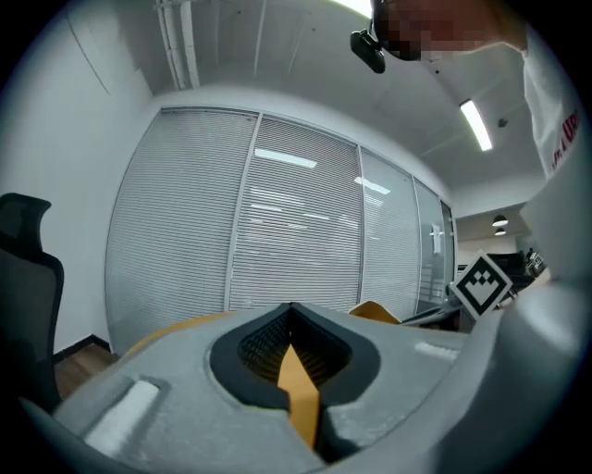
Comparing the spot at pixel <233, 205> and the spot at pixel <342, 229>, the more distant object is the spot at pixel <342, 229>.
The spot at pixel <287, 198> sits one thousand forty-eight millimetres from the camera.
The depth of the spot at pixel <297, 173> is one thousand ninety-nine millimetres.
